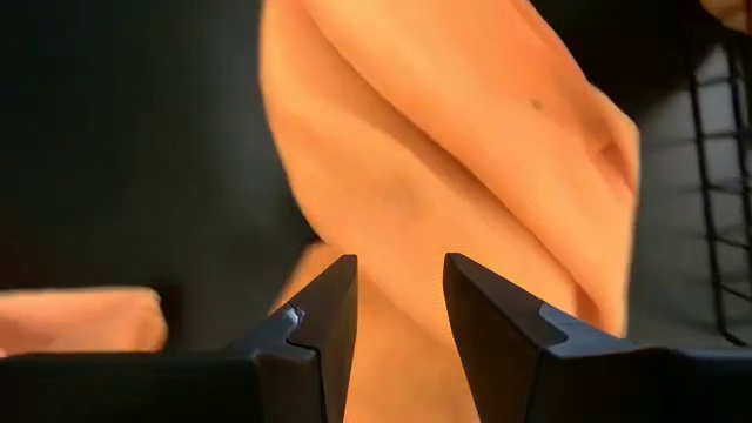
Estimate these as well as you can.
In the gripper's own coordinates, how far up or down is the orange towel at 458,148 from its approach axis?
Up by 0.022 meters.
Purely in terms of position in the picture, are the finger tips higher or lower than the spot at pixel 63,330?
Higher.
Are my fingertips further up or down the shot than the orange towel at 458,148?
Down.
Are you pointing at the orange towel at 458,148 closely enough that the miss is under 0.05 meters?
Yes.
